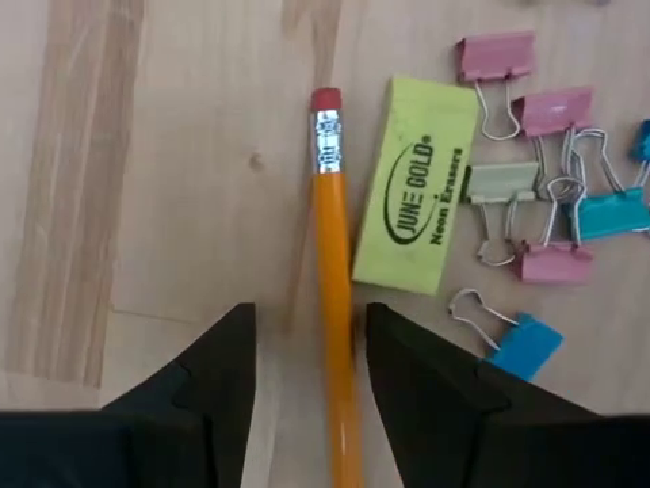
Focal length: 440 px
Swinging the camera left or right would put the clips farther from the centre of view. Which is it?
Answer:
left
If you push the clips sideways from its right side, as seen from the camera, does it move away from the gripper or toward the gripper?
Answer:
toward the gripper
